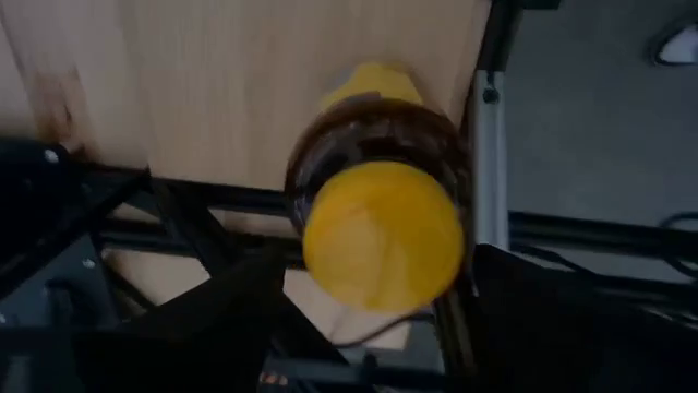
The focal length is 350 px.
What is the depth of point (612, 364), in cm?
5.9
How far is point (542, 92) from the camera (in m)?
0.31
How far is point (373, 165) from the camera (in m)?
0.10
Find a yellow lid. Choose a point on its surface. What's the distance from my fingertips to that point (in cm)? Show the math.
Where the fingertips would meet: at (384, 262), depth ≈ 11.0 cm
Yellow lid: at (384, 229), depth ≈ 9.6 cm
Forward = object depth - fingertip depth = 9.6 - 11.0 = -1.4 cm
Right of the fingertips ≈ -0.1 cm
Down from the fingertips ≈ -1.1 cm
Distance = √(forward² + right² + down²) = √((-1.4)² + (-0.1)² + (-1.1)²) = 1.8 cm
